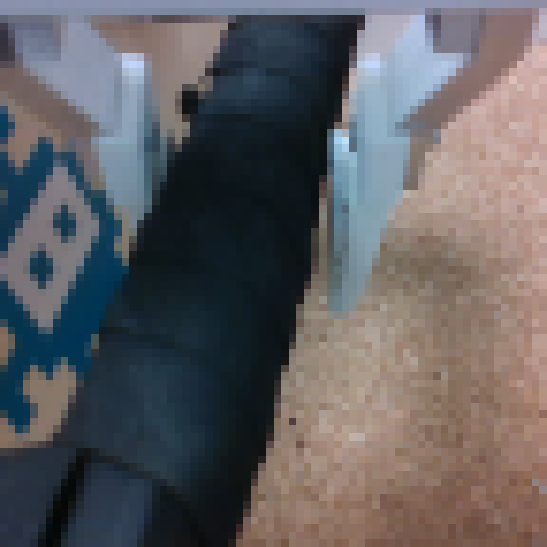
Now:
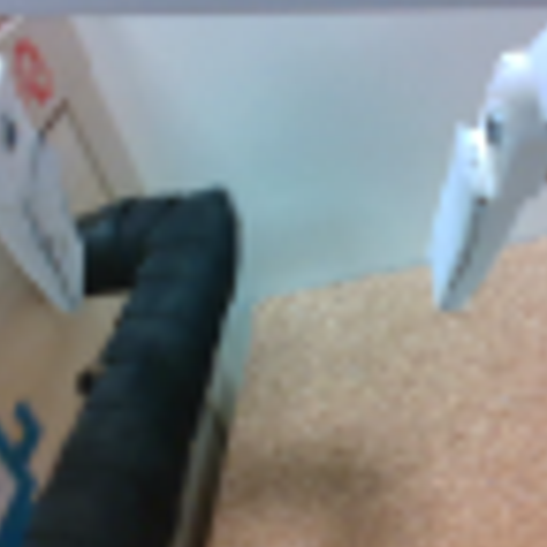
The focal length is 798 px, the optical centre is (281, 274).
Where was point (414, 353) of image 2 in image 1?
[520, 136]
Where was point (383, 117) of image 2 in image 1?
out of view
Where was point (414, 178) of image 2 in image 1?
out of view
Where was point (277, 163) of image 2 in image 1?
out of view
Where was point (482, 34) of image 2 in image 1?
out of view
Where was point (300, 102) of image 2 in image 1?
out of view
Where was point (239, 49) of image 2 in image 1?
out of view
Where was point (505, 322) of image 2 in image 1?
out of view
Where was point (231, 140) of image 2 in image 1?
out of view
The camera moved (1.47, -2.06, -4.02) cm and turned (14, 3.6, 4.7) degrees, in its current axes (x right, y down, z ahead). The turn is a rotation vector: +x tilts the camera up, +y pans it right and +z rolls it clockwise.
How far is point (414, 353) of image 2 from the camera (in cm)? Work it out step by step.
Same point in image 1: (520, 136)
Lens distortion: small
With the camera's turn undone = (520, 136) rotated by (-14, -3.6, -4.7) degrees = (459, 316)
Parallax in x = 459 - 414 = 45 px
Pixels from centre = 459 - 281 = 178 px
Depth = (focal length * move right - pixels from centre * move ahead) / parallax = (798 * 1.47 - 178 * (-4.02)) / 45 = (1173.06 - (-715.56)) / 45 = 1888.62 / 45 = 42.0 cm
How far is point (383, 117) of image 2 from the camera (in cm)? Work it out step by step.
Same point in image 1: out of view, so can't triangulate
Depth by eye ≈ 44.6 cm
